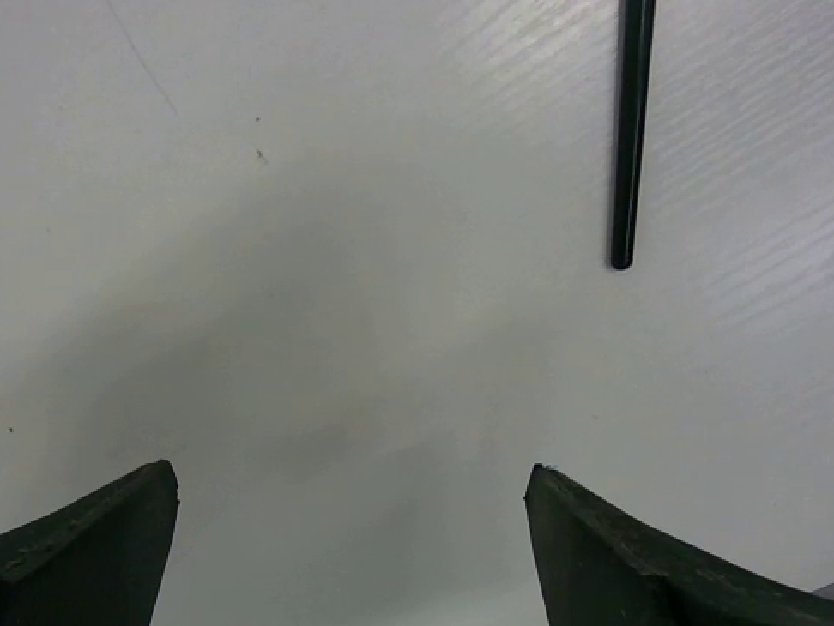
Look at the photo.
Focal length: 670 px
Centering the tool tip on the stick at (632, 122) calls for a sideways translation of seven centimetres to the right.
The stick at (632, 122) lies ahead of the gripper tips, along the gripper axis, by eight centimetres.
